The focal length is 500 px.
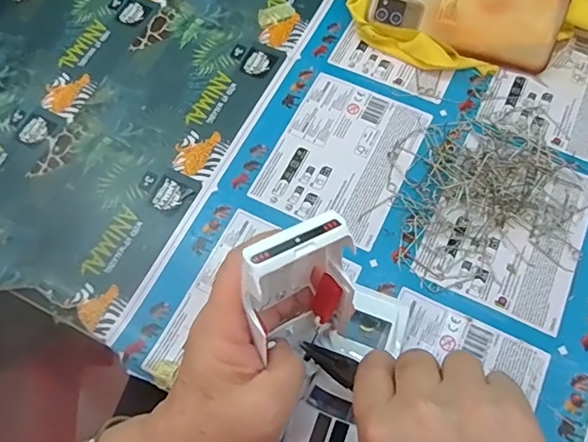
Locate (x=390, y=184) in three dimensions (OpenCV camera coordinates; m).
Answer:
(0.079, -0.031, 0.397)

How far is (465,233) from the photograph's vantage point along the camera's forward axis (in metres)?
0.38

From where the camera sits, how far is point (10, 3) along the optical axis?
49.8 cm

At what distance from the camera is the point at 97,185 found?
0.42 metres

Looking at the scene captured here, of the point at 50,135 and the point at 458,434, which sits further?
the point at 50,135

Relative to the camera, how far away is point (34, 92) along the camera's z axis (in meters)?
0.46

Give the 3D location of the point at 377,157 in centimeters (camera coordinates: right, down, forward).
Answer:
(7.0, -5.4, 40.7)

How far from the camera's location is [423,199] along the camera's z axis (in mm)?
388

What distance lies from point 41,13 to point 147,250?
28.4 centimetres

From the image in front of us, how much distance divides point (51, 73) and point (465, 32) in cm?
38.0

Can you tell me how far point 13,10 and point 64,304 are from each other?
1.023ft

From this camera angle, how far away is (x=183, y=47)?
0.46m

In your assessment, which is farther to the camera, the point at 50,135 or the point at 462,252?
the point at 50,135

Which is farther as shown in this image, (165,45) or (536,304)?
(165,45)

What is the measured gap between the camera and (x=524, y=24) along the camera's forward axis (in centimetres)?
40.1

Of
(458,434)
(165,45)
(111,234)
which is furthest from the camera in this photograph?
(165,45)

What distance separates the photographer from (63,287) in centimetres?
39.4

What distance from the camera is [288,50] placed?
450mm

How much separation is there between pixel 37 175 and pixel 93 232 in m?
0.08

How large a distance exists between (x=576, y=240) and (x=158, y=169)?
13.22 inches

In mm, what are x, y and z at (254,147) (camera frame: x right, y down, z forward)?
(-32, -64, 421)

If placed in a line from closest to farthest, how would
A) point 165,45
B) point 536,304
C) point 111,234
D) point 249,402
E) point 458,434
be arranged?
point 458,434 < point 249,402 < point 536,304 < point 111,234 < point 165,45

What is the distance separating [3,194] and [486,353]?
15.75 inches
